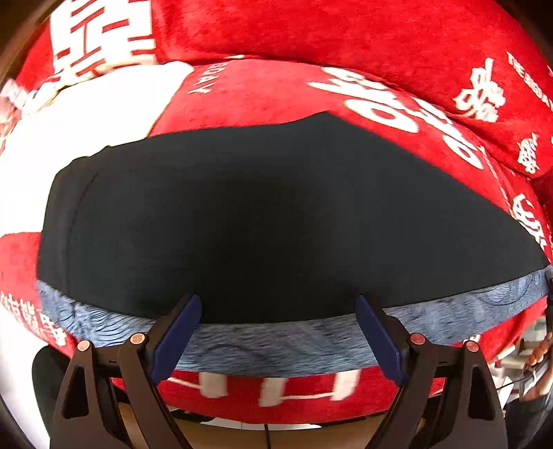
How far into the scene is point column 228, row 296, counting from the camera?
11.4 centimetres
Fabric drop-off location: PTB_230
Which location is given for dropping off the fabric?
The fabric drop-off location is PTB_230.
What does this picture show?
A piece of black fabric with a mottled blue-grey strip along one edge lies on a red cloth with white markings, with two dark gripper fingers in front of it.
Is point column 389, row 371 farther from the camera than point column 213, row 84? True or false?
false
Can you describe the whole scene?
A wide-angle view looks down on a black piece of fabric with a blue-grey band along its lower edge, spread over a bright red cloth printed with white characters and patterns. A plain white area shows at the upper left. Two dark gripper fingers reach in from the bottom of the view.
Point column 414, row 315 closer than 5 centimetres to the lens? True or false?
false
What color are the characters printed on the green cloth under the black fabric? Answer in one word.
White, though the cloth is red.
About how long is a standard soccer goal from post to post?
A standard soccer goal is about 7.32 meters wide between the posts.
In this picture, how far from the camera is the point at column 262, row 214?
13.2 centimetres
